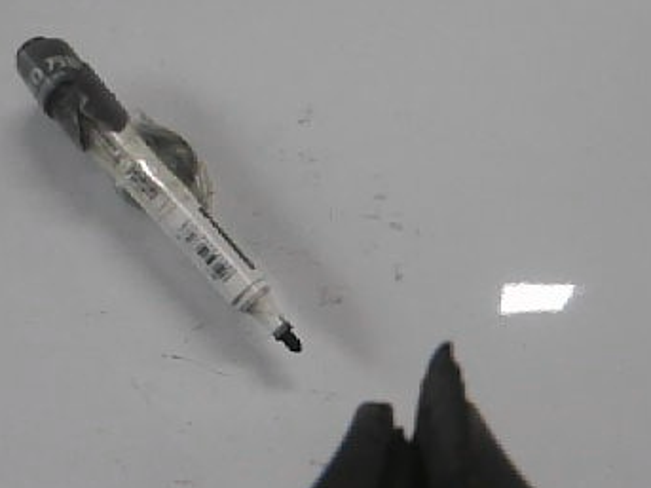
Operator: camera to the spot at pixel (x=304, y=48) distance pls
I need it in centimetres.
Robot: Approximately 34.5 centimetres.
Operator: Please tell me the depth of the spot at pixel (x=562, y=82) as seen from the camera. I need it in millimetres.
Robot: 332 millimetres or so.
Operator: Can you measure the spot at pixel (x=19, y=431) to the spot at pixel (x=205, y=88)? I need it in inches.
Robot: That's roughly 5.5 inches.
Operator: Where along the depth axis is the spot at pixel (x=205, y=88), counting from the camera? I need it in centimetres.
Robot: The camera is 34.8 centimetres from the spot at pixel (x=205, y=88).
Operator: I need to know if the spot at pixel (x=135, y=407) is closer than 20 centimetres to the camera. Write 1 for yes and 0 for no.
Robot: 0
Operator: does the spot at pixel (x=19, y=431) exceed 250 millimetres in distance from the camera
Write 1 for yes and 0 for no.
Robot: 1
